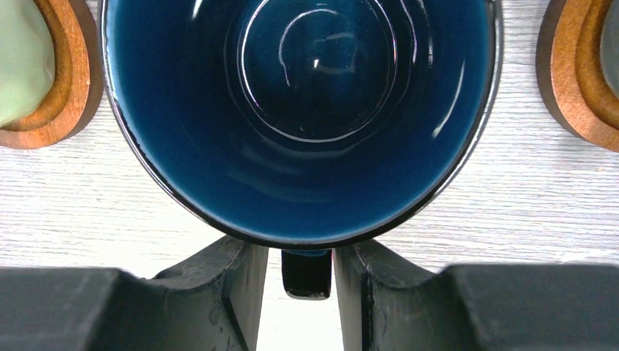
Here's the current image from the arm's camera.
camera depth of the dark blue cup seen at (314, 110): 5.8 inches
